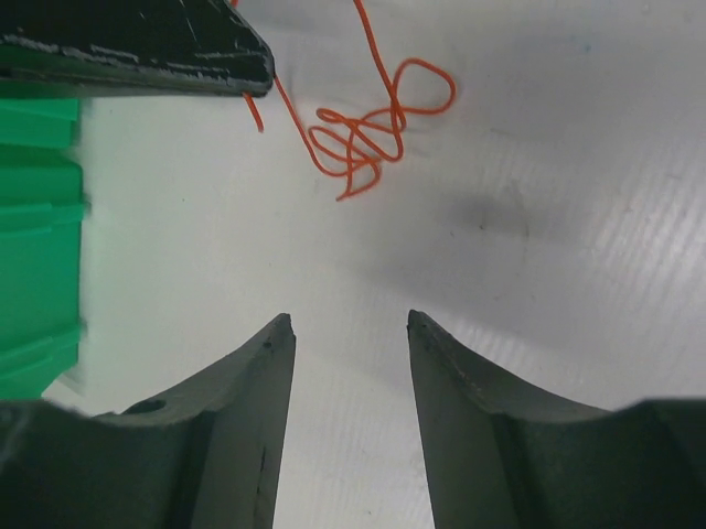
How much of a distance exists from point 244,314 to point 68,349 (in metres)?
0.156

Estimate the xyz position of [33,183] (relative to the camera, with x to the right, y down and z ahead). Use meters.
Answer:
(-0.179, -0.049, 0.238)

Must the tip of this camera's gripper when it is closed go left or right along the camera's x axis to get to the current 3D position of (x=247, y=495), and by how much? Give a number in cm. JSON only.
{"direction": "left", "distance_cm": 2.0}

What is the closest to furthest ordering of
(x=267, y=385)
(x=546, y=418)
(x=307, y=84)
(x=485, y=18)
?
(x=546, y=418) → (x=267, y=385) → (x=485, y=18) → (x=307, y=84)

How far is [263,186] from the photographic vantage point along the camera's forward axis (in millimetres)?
212

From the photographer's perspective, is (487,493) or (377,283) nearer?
(487,493)

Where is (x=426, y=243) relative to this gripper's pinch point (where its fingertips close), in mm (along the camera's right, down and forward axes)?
(32, -29, 33)

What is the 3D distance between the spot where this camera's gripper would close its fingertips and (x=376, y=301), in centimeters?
5.0

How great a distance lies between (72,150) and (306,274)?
178mm

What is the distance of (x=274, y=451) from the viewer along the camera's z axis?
110mm

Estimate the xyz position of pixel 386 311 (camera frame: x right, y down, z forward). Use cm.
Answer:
(1.5, 1.9, 19.7)

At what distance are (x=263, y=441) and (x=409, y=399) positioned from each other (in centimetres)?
11.5

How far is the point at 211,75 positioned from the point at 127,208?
0.569 feet

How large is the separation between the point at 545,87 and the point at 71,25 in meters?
0.144

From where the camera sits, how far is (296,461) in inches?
9.43

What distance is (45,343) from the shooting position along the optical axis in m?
0.270

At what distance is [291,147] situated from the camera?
0.201 m

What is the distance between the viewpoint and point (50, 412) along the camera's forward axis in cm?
3.6

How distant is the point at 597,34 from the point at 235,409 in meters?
0.161

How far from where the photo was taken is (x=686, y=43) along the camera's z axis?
0.439 ft

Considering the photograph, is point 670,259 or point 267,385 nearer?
point 267,385

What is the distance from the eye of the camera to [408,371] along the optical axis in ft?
0.652

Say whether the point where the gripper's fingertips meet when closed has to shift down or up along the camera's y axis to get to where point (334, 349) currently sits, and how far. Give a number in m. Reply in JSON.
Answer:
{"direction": "down", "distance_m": 0.022}

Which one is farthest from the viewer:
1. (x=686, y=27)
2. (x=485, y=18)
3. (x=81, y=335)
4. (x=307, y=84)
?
(x=81, y=335)

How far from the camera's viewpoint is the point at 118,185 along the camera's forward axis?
25.6 centimetres

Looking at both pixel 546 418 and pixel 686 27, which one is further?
pixel 686 27

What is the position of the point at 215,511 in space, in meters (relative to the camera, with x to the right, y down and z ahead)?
(-0.023, 0.040, 0.070)
